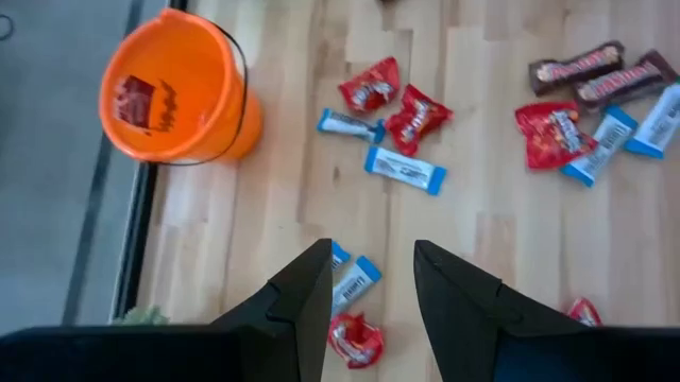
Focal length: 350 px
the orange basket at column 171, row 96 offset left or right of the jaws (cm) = 24.0 to the left
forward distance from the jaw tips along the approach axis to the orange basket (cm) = 37.6
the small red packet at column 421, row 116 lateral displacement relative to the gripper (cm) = 8.1 to the right
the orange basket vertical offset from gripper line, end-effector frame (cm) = 2.3 up
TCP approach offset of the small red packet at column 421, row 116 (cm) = 32.0
